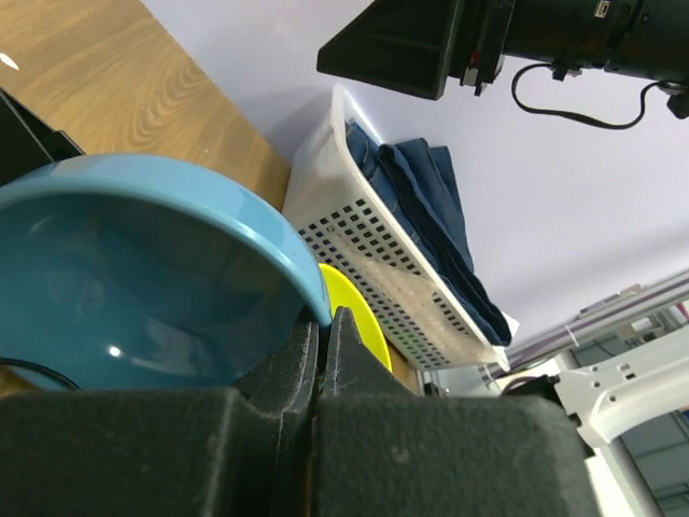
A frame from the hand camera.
**Question:** In this picture, how far from the camera is the point at (608,467) in m?
**Answer:** 1.903

**Question:** In this picture, how far from the camera is the point at (179,238) in m?
**Answer:** 0.154

**Question:** In this picture, how far from the camera is the point at (596,329) in m?
**Answer:** 0.740

**Question:** In this picture, how far from the camera is the point at (26,153) in m?
**Answer:** 0.144

**Question:** In this picture, how far from the camera is the point at (366,213) in m?
**Answer:** 0.372

**Question:** In this picture, how far from the camera is the point at (93,69) in m?
**Answer:** 0.296

